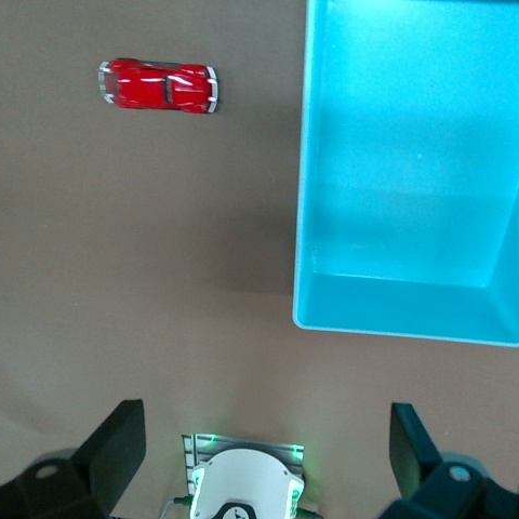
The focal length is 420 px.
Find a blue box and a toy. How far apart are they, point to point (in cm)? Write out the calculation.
Blue box: at (458, 118), depth ≈ 41.8 cm
Toy: at (131, 83), depth ≈ 38.9 cm
Gap in the image plane ≈ 31.8 cm
Depth gap = 41.8 - 38.9 = 2.9 cm
Distance = sqrt(gap in the image plane^2 + depth gap^2) = sqrt(31.8^2 + 2.9^2) = 31.9 cm
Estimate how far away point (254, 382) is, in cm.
60.4
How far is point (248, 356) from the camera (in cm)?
58.2
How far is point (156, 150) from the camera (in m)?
0.460
